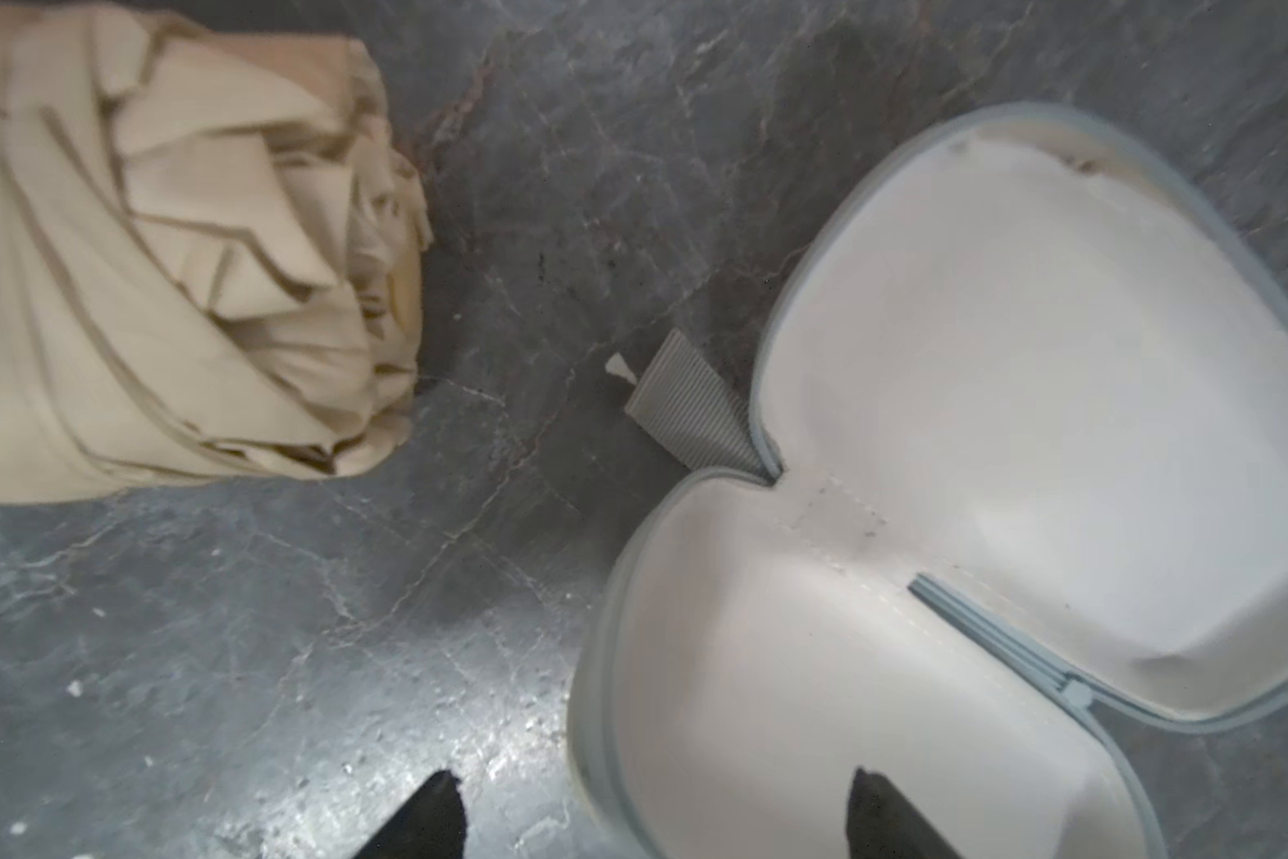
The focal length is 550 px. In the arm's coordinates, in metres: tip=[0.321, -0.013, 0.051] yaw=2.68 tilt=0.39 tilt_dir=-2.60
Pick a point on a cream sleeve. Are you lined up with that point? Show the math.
Cream sleeve: pixel (203, 302)
Where the gripper would land: (631, 673)
Gap right in the image ≈ -0.062 m
Gap up in the image ≈ 0.074 m
Image right, in the arm's axes = (cos(yaw), sin(yaw)) = (cos(2.68), sin(2.68)) = (-0.895, 0.445)
Image up, in the arm's axes = (-sin(yaw), cos(yaw)) = (-0.445, -0.895)
Move = gap right * image right + gap up * image up = -0.062 * (-0.895, 0.445) + 0.074 * (-0.445, -0.895) = (0.023, -0.094) m
New position = tip + move = (0.321, -0.013) + (0.023, -0.094) = (0.344, -0.107) m
Length of the move = sqrt(0.023^2 + (-0.094)^2) = 0.097 m
Lined up (within 0.02 m)? 0.097 >= 0.02, so no
